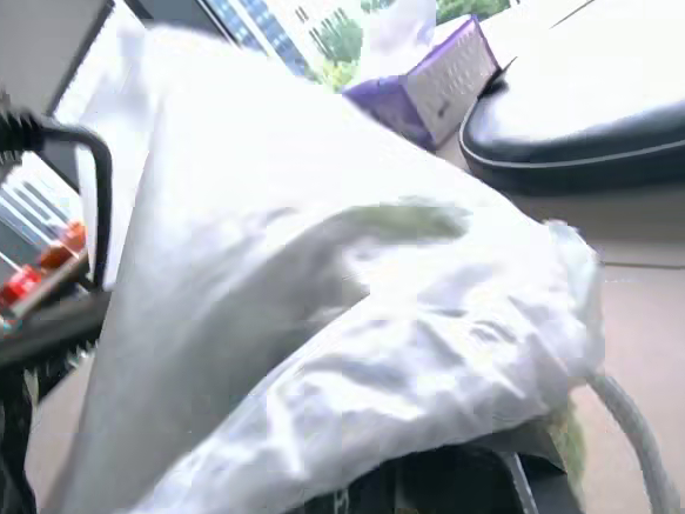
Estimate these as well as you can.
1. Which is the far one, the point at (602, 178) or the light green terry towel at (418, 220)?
The point at (602, 178)
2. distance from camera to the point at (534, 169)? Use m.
0.251 m
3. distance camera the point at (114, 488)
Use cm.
9.5 cm
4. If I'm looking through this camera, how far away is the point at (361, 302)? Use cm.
6.9 cm
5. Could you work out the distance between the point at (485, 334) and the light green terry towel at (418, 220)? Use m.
0.024 m
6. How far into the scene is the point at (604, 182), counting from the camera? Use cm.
22.2 cm
